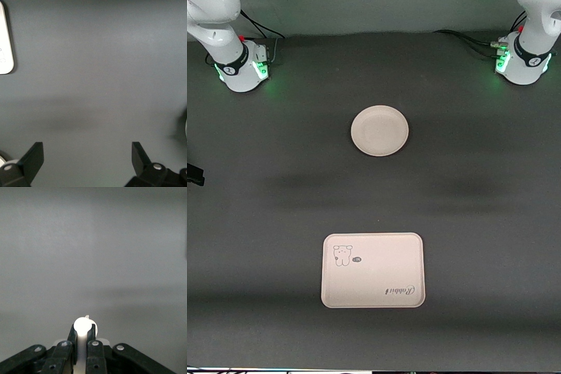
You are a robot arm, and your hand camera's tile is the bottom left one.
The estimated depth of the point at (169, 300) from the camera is 19.2 in.
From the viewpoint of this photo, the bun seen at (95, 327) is 6.0 in away.
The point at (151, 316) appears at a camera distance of 19.4 in.
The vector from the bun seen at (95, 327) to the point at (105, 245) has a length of 13.5 in.
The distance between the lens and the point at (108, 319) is 19.4 in.
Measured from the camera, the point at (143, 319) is 19.5 in away.
